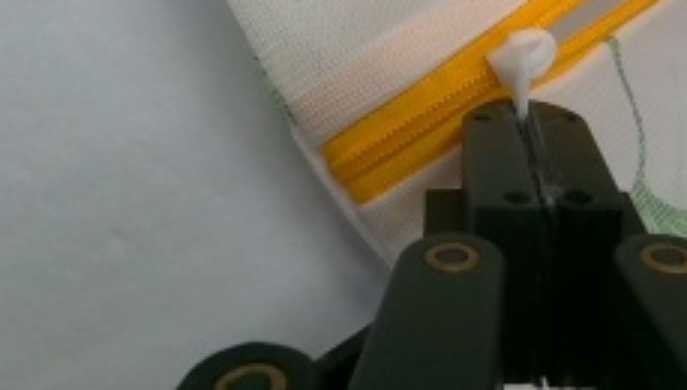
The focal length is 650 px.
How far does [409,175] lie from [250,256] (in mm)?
34

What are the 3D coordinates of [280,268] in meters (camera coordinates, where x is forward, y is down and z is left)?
(0.127, 0.014, 0.011)

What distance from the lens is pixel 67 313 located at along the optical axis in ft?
0.38

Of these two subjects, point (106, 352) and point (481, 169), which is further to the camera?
point (106, 352)

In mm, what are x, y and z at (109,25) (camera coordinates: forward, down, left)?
(121, -30, 40)

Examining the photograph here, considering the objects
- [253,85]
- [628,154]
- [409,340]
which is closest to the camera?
[409,340]

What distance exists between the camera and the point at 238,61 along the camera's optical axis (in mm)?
113

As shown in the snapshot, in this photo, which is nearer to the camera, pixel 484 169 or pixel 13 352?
pixel 484 169

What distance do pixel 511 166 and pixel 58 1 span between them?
0.08 metres

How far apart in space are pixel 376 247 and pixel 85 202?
50 millimetres

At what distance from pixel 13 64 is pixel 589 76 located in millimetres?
116

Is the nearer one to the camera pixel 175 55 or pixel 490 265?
pixel 490 265

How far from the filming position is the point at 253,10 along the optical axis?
0.10 metres

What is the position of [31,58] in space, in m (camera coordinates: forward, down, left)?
(0.117, -0.023, 0.051)

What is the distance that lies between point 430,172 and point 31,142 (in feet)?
0.22

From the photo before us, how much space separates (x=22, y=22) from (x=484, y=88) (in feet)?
0.27

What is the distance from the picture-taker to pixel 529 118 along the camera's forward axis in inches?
4.30

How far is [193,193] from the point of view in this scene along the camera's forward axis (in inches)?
4.86

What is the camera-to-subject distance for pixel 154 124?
0.12 metres

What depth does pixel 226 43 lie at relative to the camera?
11.3 cm

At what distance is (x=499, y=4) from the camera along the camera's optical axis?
0.13 metres

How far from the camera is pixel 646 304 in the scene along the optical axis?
6.3 centimetres

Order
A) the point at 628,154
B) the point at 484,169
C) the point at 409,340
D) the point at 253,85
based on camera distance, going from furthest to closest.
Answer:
1. the point at 628,154
2. the point at 253,85
3. the point at 484,169
4. the point at 409,340
